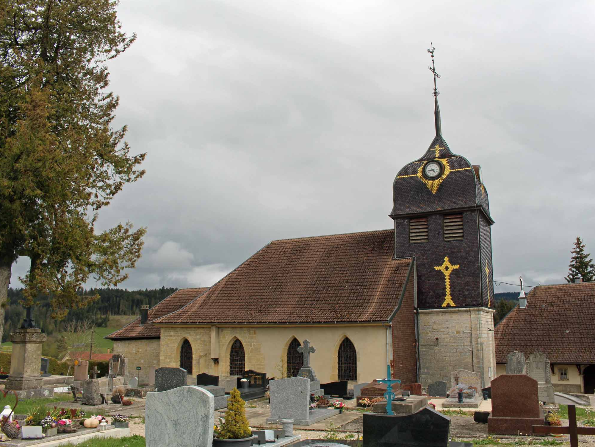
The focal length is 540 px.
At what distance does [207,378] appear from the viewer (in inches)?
802

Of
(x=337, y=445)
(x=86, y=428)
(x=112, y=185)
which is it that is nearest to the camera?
(x=337, y=445)

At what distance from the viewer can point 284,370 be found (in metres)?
23.9

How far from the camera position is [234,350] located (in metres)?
25.6

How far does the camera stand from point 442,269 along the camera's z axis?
24319 millimetres

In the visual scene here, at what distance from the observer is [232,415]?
9.89 metres

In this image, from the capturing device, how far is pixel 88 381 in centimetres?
1725

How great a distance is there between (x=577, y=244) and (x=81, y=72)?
142 feet

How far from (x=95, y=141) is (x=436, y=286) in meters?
15.5

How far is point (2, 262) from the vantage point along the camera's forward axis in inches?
708

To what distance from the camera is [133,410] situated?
54.0ft

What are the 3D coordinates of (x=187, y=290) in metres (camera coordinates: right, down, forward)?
(-6.66, 4.04, 32.72)

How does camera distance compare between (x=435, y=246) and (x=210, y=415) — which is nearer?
(x=210, y=415)

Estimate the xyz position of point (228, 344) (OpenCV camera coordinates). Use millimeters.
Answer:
(-3253, 5715, 25377)

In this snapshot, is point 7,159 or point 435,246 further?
point 435,246

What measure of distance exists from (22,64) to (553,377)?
30.9 meters

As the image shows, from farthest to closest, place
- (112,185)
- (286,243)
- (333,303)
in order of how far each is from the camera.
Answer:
(286,243) → (333,303) → (112,185)

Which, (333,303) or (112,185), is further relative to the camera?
(333,303)

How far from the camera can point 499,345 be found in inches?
1314

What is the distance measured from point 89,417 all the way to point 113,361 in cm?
1324

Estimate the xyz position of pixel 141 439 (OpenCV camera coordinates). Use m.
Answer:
(-3.30, 4.58, 11.45)

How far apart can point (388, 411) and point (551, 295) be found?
82.5ft

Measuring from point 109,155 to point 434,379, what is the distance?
53.9ft
